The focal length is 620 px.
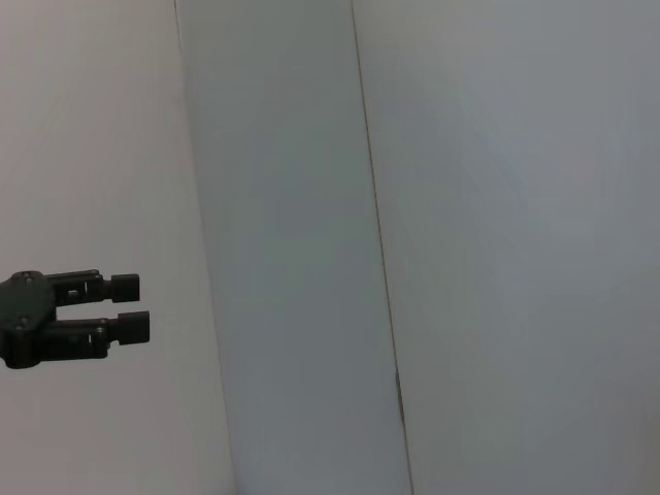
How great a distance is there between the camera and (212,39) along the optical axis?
82.8 centimetres

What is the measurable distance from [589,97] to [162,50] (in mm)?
665

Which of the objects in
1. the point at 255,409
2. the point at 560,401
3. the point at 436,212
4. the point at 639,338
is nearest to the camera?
the point at 639,338

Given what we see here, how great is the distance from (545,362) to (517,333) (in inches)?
1.16

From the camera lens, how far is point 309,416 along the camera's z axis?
0.724 metres

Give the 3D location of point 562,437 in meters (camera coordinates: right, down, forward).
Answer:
(0.161, 0.135, 0.449)

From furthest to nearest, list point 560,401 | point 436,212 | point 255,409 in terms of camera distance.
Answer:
point 255,409
point 436,212
point 560,401

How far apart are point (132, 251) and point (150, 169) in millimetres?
117

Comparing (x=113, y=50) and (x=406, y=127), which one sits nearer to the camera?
(x=406, y=127)

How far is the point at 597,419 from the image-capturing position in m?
0.425

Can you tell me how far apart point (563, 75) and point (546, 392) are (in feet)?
0.731

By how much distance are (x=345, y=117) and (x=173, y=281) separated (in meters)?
0.395

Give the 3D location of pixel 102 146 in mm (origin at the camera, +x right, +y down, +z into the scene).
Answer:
(-310, -135, 834)

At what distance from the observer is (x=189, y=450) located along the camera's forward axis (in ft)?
2.860

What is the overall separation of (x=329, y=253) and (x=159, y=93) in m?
0.401

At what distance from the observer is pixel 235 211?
0.826 meters

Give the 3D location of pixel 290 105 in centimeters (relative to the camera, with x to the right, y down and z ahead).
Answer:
(-5.2, -16.0, 69.8)

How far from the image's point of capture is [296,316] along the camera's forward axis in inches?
28.65

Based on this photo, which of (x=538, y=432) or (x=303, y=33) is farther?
(x=303, y=33)

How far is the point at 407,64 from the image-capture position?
0.541 m

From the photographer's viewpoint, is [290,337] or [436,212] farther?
[290,337]

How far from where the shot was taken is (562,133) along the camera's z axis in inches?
16.76

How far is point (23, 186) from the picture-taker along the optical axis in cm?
77.2
